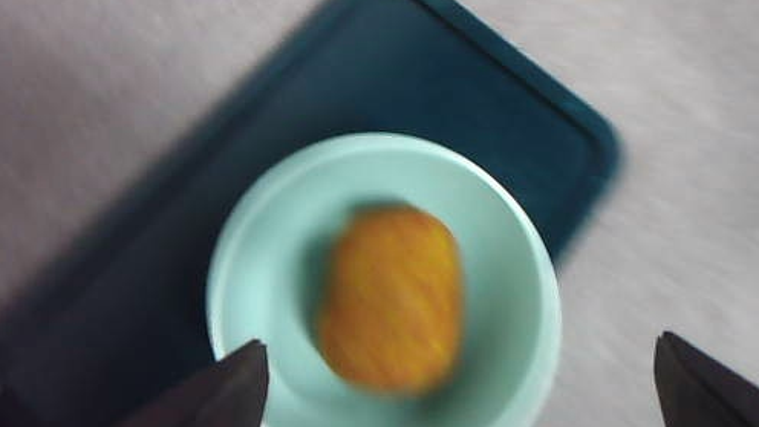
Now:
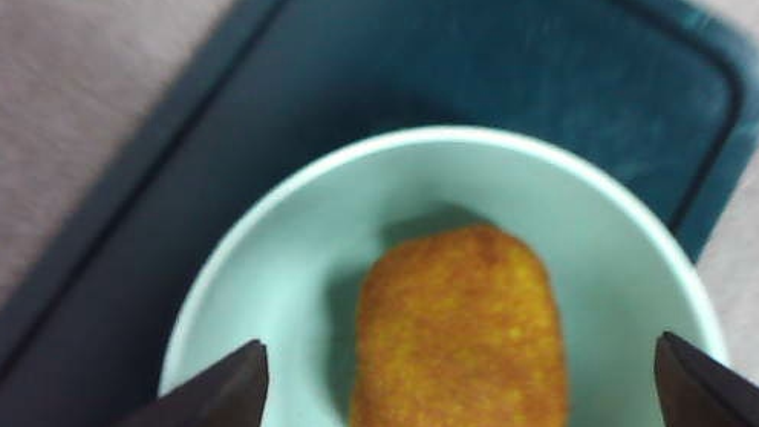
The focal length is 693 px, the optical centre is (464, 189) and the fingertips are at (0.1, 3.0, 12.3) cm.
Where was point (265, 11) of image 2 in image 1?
[290, 61]
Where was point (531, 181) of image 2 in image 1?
[449, 182]
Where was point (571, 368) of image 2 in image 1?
[468, 306]
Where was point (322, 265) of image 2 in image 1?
[308, 234]
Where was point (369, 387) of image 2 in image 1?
[338, 303]
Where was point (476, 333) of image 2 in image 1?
[408, 273]
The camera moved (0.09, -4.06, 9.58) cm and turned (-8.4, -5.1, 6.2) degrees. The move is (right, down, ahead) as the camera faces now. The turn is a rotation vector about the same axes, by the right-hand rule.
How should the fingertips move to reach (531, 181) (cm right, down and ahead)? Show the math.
In image 1: (449, 182)
Lens distortion: small
Corrected for the turn = (449, 182) rotated by (8.4, 5.1, -6.2) degrees = (505, 78)
Shift in y = 78 - 181 = -103 px
Pixels from centre = 78 - 189 = -111 px
Depth = (focal length * move down - pixels from centre * move ahead) / shift = (693 * (-4.06) - (-111) * 9.58) / (-103) = (-2813.58 - (-1063.38)) / (-103) = -1750.2 / (-103) = 17.0 cm
Right of the camera = (x - centre x) * depth / focal length = (531 - 464) * 17.0 / 693 = 1.6 cm
Down from the camera = (y - centre y) * depth / focal length = (181 - 189) * 17.0 / 693 = -0.2 cm
From the fingertips = (right, down, depth) - fingertips = (1.6, -0.2, 17.0) - (0.1, 3.0, 12.3) = (1.5, -3.2, 4.7) cm
Between the fingers? no
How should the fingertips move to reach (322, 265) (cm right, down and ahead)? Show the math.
In image 1: (308, 234)
Lens distortion: small
Corrected for the turn = (308, 234) rotated by (8.4, 5.1, -6.2) degrees = (372, 145)
Shift in y = 145 - 265 = -120 px
Pixels from centre = 145 - 189 = -44 px
Depth = (focal length * move down - pixels from centre * move ahead) / shift = (693 * (-4.06) - (-44) * 9.58) / (-120) = (-2813.58 - (-421.52)) / (-120) = -2392.06 / (-120) = 19.9 cm
Right of the camera = (x - centre x) * depth / focal length = (322 - 464) * 19.9 / 693 = -4.1 cm
Down from the camera = (y - centre y) * depth / focal length = (265 - 189) * 19.9 / 693 = 2.2 cm
From the fingertips = (right, down, depth) - fingertips = (-4.1, 2.2, 19.9) - (0.1, 3.0, 12.3) = (-4.2, -0.8, 7.6) cm
Between the fingers? no
